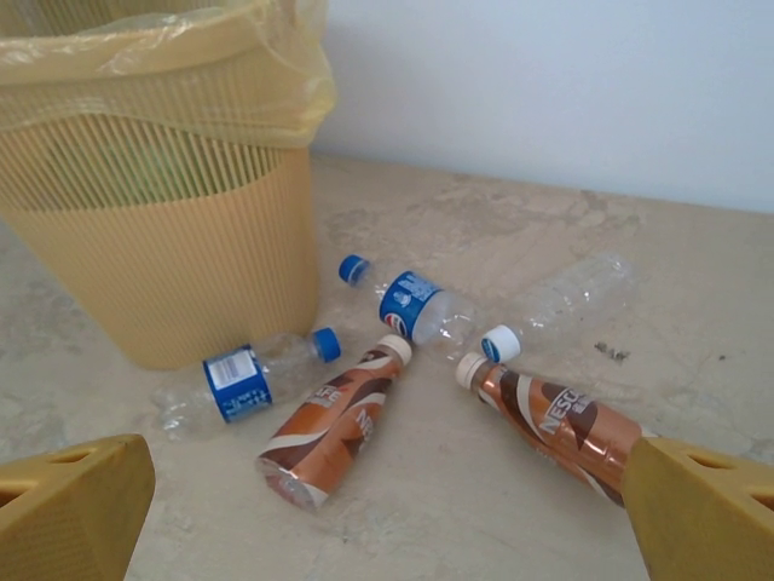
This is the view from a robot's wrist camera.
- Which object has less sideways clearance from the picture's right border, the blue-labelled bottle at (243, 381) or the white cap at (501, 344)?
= the white cap
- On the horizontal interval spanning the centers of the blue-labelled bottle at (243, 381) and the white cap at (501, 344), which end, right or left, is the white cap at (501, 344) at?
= right
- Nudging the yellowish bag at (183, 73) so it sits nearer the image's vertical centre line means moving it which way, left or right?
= right
